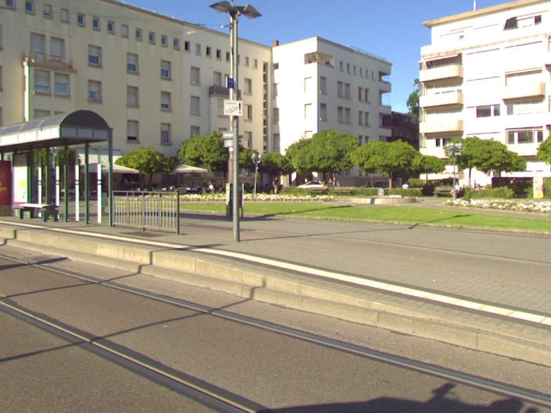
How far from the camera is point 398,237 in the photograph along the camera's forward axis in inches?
469

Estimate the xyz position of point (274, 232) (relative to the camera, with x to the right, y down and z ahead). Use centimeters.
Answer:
(-3, 65, 1244)

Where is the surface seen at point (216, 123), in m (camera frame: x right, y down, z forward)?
(-6.79, -9.28, 55.19)

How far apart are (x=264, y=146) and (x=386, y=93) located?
21.7 m

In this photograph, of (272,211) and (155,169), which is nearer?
(272,211)

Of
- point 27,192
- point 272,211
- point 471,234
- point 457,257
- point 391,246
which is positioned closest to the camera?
point 457,257

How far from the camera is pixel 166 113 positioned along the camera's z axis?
51.1m

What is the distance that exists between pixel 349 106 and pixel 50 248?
56.8 metres

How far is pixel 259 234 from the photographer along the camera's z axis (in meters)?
11.8

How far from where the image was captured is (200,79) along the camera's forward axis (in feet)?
178

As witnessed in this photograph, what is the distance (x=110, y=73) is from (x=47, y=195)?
31.1 metres

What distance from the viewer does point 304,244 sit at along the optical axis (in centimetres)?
981

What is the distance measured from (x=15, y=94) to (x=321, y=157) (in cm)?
2609

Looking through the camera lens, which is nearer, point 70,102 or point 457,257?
point 457,257

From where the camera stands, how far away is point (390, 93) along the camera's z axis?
234 ft

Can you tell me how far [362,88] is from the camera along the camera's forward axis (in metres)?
65.5

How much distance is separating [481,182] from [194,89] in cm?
3221

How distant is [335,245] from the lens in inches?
383

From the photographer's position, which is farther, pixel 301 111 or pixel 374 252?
pixel 301 111

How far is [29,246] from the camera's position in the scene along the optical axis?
10.8 m

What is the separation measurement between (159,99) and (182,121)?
349 centimetres

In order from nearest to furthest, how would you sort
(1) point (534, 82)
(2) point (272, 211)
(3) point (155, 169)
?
(2) point (272, 211) → (3) point (155, 169) → (1) point (534, 82)

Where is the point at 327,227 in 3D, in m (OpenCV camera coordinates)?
(1.63, 0.61, 15.06)
